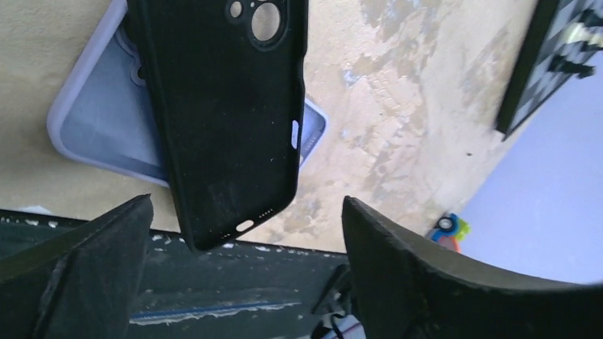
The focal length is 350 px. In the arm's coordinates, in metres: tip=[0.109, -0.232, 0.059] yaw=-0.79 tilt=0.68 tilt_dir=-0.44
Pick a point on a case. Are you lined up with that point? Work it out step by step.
Case: at (224, 77)
Where the gripper would land if it went straight down: (204, 163)
Error right in the picture ≈ 0.015 m
Error up in the picture ≈ 0.042 m
Picture right, in the arm's axes = (cos(yaw), sin(yaw)) = (cos(-0.79), sin(-0.79)) = (0.704, -0.710)
Picture up, in the arm's axes = (-sin(yaw), cos(yaw)) = (0.710, 0.704)
Move = error right × picture right + error up × picture up = 0.015 × (0.704, -0.710) + 0.042 × (0.710, 0.704) = (0.040, 0.019) m
New position = tip + move = (0.109, -0.232) + (0.040, 0.019) = (0.149, -0.213) m
Distance to move = √(0.040² + 0.019²) = 0.044 m
Lined up (within 0.02 m)? 0.044 ≥ 0.02, so no
